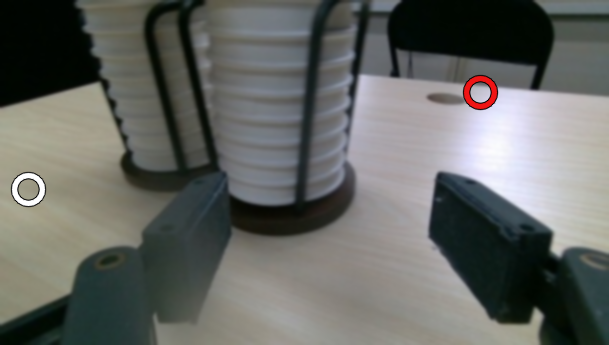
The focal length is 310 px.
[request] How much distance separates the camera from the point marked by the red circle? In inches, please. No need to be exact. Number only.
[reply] 17
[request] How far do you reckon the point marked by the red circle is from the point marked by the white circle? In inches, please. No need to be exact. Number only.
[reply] 21
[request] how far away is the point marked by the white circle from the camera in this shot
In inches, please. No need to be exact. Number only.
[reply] 10
